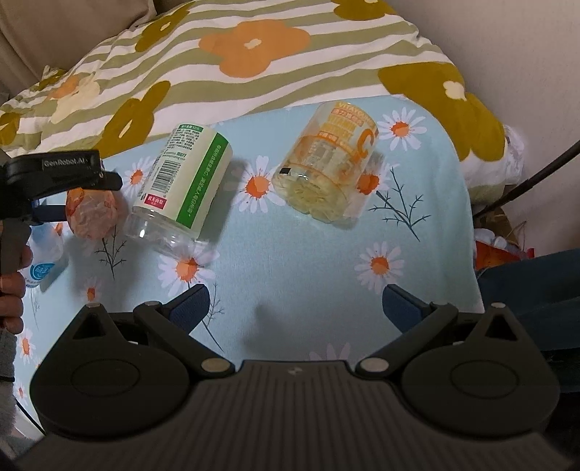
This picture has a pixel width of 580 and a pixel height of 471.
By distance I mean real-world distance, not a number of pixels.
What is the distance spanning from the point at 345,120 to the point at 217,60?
545 mm

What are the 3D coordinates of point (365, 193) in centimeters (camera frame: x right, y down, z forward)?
(6.1, -2.7, 22.3)

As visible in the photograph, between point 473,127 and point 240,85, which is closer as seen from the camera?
point 473,127

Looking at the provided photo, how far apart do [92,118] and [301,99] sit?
66.9 cm

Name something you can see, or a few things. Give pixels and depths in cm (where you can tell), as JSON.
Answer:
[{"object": "yellow vitamin-label cup", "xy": [326, 163], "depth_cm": 17.5}, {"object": "dark cable", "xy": [527, 183]}, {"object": "green-and-cream label cup", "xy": [185, 181], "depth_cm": 18.6}]

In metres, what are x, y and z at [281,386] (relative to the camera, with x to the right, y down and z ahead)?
(-0.003, 0.034, 0.051)

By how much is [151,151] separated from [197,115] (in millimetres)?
264

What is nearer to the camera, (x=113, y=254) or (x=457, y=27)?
(x=113, y=254)

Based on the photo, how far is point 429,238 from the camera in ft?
0.664

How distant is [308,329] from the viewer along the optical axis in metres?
0.191

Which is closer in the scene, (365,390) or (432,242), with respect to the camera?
(365,390)

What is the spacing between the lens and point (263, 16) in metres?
0.637

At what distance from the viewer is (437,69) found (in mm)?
357

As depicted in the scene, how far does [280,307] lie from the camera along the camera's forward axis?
200mm

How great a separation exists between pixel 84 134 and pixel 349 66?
74.5 centimetres

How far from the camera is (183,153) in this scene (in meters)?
0.189

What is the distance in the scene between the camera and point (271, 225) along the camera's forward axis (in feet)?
0.732

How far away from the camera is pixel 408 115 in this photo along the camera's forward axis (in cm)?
23.9
